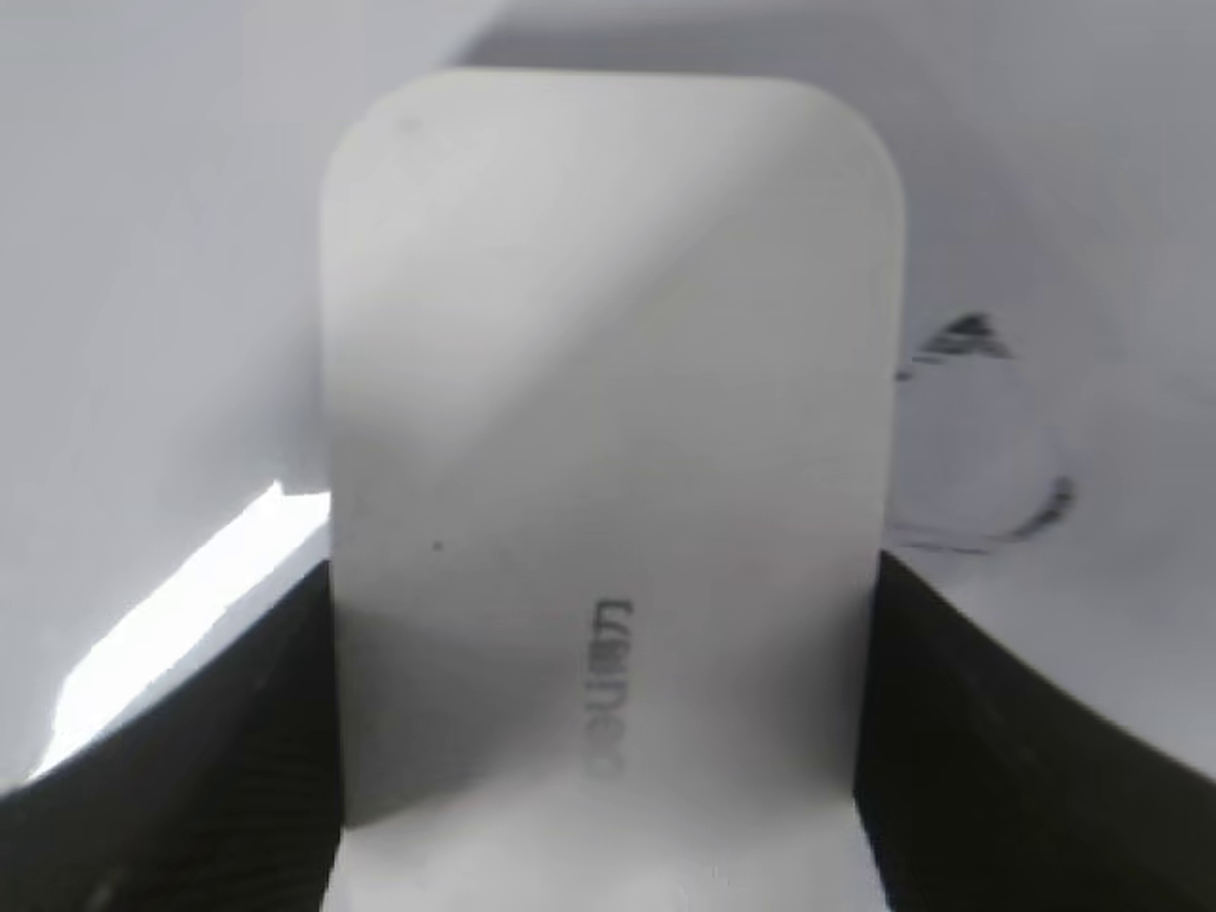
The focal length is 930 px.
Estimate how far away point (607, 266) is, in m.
0.095
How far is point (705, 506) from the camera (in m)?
0.099
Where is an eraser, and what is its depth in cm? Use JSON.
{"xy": [605, 477], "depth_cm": 9.8}
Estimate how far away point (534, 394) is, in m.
0.097
